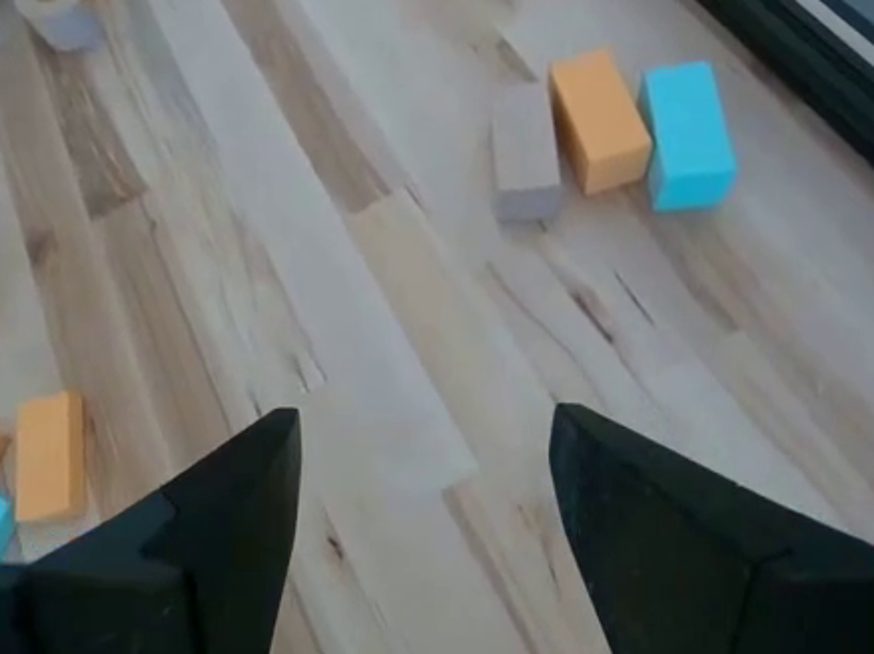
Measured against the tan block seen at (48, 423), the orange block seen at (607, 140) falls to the right in the image.
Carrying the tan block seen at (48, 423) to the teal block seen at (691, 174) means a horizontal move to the right in the frame.
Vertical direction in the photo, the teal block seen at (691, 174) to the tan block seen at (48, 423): down.
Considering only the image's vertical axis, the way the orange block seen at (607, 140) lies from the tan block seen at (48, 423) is up.
